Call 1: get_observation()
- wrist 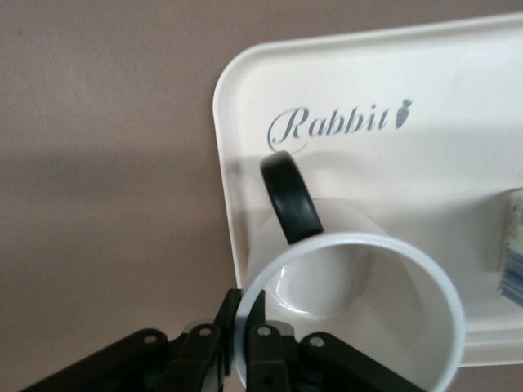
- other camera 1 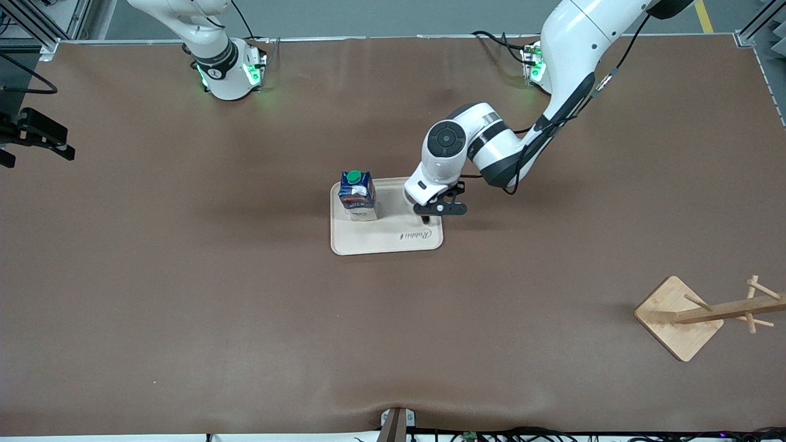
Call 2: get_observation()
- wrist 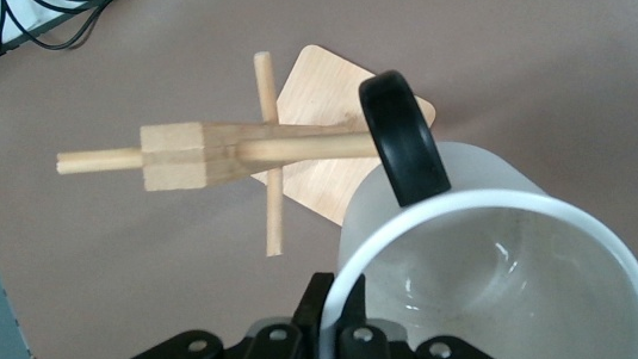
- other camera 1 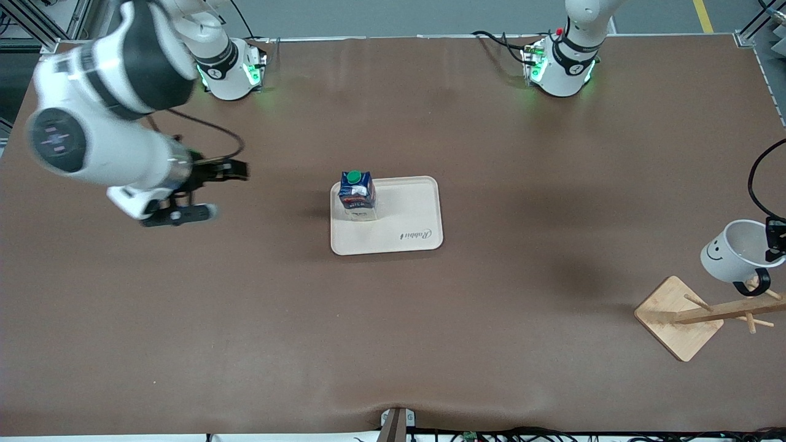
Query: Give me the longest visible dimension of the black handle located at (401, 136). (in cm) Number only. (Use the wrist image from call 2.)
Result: 3.6
